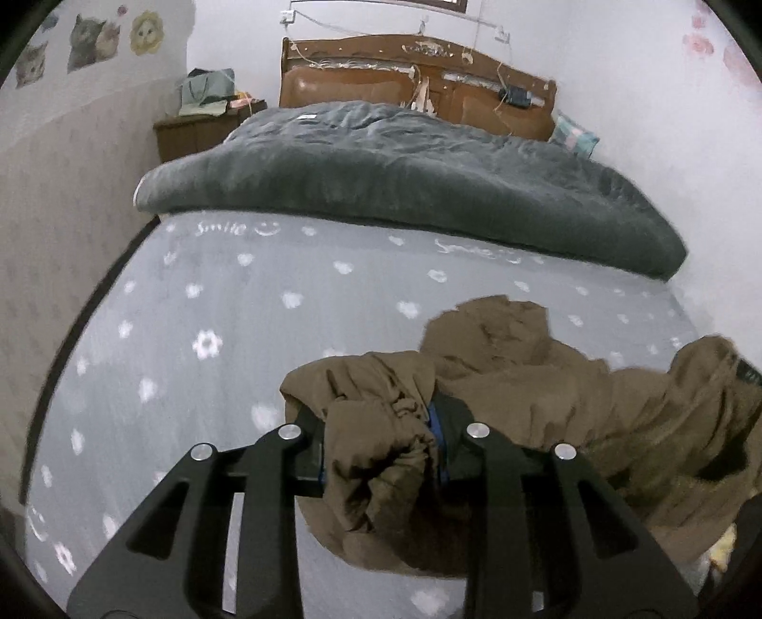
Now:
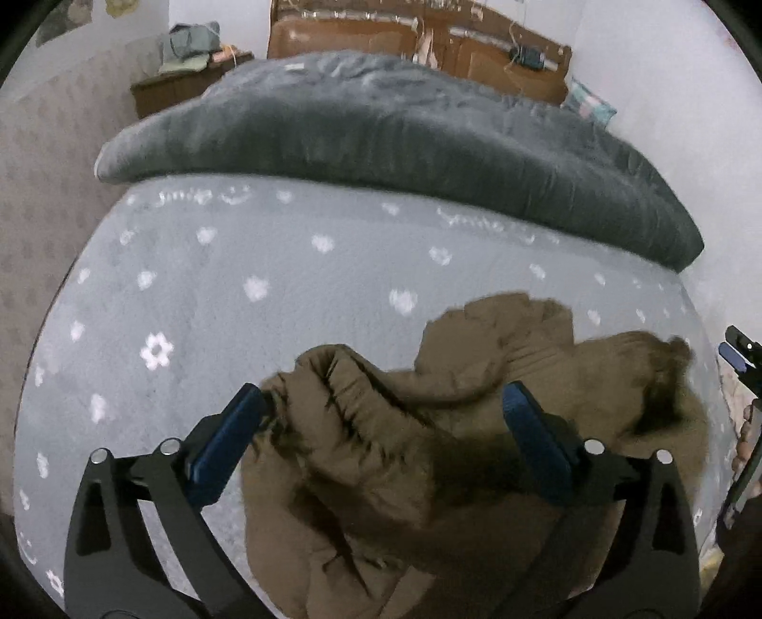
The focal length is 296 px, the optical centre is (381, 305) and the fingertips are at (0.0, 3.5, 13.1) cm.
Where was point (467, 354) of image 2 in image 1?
[460, 341]
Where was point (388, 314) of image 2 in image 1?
[398, 318]
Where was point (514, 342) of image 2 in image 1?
[497, 331]
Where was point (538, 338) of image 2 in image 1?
[517, 329]
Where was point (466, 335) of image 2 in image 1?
[458, 328]
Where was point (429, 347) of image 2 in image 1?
[429, 338]
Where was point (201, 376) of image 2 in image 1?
[247, 363]
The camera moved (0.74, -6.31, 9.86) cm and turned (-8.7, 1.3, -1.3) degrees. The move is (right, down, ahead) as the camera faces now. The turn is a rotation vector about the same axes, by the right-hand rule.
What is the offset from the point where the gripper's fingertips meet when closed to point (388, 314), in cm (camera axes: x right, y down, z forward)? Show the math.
Same point in image 1: (398, 318)
Lens distortion: small
Corrected for the turn = (398, 318) rotated by (8.7, -1.3, 1.3) degrees = (392, 273)
Shift in y = 273 - 314 = -41 px
Pixels from centre = 273 - 305 = -32 px
Depth = (focal length · move down - pixels from centre · move ahead) / shift = (296 · (-6.31) - (-32) · 9.86) / (-41) = (-1867.76 - (-315.52)) / (-41) = -1552.24 / (-41) = 37.9 cm
Right of the camera = (x - centre x) · depth / focal length = (388 - 381) · 37.9 / 296 = 0.9 cm
Down from the camera = (y - centre y) · depth / focal length = (314 - 305) · 37.9 / 296 = 1.2 cm
From the fingertips = (right, down, depth) - fingertips = (0.9, 1.2, 37.9) - (0.0, 3.5, 13.1) = (0.9, -2.3, 24.8) cm
If I closed now, would that point be between the fingertips? no
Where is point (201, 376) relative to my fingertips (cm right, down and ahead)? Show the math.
Same point in image 1: (247, 363)
Lens distortion: too large to triangulate
Estimated depth ≈ 28.4 cm
Right of the camera ≈ -20.4 cm
Down from the camera ≈ 8.1 cm
From the fingertips = (right, down, depth) - fingertips = (-20.4, 8.1, 28.4) - (0.0, 3.5, 13.1) = (-20.4, 4.6, 15.3) cm
If I closed now, would that point be between the fingertips? no
